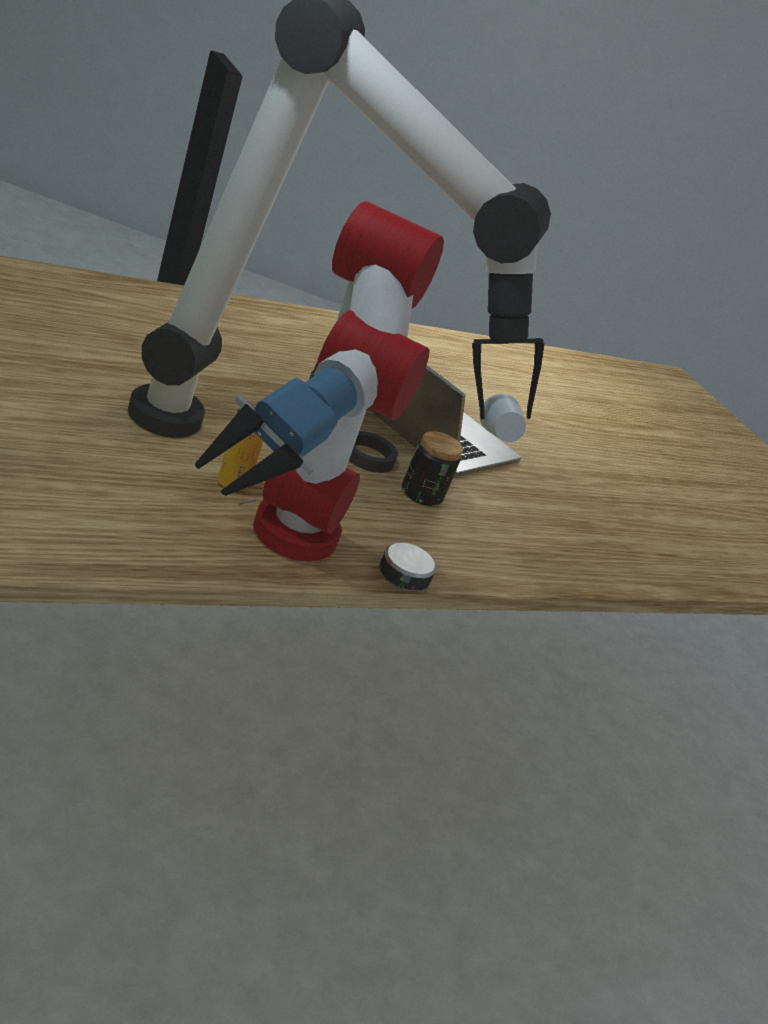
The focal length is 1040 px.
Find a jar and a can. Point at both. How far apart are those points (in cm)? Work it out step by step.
Jar: pixel (432, 468), depth ≈ 178.4 cm
Can: pixel (407, 567), depth ≈ 158.6 cm
Gap in the image plane ≈ 16.7 cm
Depth gap = 178.4 − 158.6 = 19.8 cm
Total distance = √(gap in the image plane² + depth gap²) = √(16.7² + 19.8²) = 25.9 cm
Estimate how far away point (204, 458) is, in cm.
114.0
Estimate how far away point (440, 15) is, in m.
4.18
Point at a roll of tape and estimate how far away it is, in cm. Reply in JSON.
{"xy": [374, 461], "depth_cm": 185.5}
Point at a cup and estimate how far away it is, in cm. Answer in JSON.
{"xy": [504, 418], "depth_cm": 155.8}
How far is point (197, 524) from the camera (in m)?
1.56
